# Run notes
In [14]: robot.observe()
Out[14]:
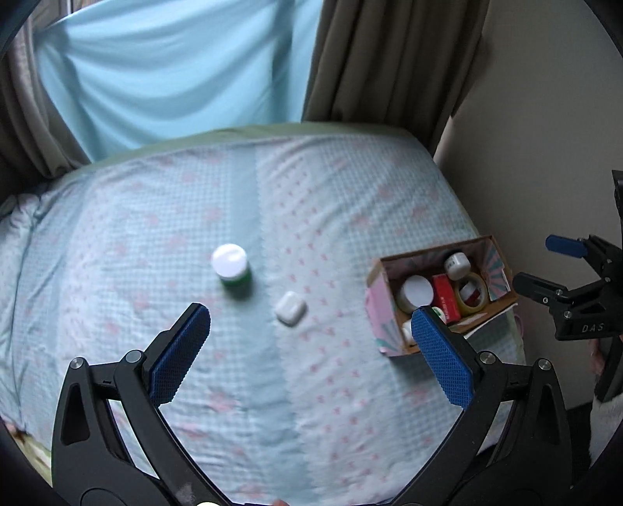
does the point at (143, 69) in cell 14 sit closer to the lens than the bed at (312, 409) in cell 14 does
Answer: No.
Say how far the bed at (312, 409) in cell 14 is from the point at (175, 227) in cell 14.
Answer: Roughly 48.3 cm in a straight line.
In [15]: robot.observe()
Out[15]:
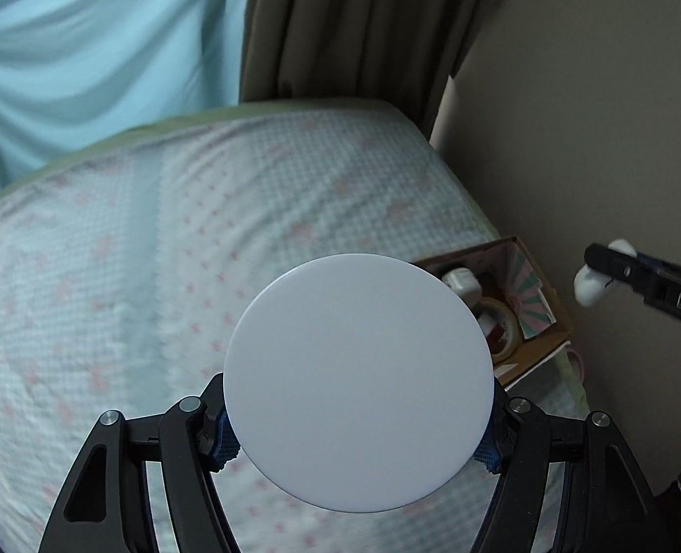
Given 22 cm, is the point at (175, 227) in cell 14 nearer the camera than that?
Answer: No.
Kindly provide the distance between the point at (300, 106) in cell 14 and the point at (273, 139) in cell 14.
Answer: Roughly 32.5 cm.
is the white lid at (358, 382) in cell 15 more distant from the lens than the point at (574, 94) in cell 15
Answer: No.
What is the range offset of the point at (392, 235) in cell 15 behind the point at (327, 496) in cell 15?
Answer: Roughly 41.7 cm.
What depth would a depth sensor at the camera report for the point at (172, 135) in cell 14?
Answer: Close to 84.3 cm.
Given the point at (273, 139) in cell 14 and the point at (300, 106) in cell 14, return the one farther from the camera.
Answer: The point at (300, 106) in cell 14 is farther.
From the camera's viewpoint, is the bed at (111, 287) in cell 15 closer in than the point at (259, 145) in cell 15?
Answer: Yes.
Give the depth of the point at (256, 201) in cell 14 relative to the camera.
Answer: Looks like 55.6 cm.
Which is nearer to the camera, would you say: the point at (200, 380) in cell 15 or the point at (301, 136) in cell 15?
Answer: The point at (200, 380) in cell 15.
